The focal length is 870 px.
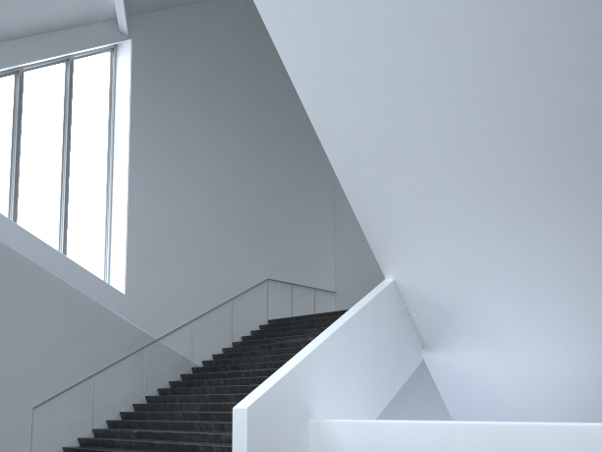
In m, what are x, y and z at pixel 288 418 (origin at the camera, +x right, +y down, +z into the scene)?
(-0.18, 2.75, 12.36)

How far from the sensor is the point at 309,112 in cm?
1436

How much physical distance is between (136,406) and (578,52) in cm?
1241

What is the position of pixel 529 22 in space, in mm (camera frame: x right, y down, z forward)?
(2581, -2292, 9982)

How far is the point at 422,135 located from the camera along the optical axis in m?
12.8

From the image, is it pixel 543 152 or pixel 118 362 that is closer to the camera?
pixel 543 152

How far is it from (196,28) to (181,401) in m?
9.55

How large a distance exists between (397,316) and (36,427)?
286 inches

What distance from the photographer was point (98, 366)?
1802 centimetres

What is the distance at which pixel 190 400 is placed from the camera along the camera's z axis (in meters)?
17.6

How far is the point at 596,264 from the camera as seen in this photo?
12.4 metres

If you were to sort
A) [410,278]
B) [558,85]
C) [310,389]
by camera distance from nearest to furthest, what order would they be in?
[558,85] → [310,389] → [410,278]

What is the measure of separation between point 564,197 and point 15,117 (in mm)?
11241

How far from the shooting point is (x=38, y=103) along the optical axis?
1840 centimetres

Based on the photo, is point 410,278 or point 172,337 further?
point 172,337

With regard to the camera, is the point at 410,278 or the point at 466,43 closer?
the point at 466,43

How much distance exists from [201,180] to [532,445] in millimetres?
13233

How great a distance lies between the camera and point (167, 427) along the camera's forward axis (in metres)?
16.2

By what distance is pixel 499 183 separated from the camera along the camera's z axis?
12.5 metres

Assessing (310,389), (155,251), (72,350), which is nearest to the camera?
(310,389)

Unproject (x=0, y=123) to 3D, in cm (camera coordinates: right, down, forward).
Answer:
(-601, -204, 1753)

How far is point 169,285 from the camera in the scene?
65.9 feet

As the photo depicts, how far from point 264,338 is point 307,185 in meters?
5.80
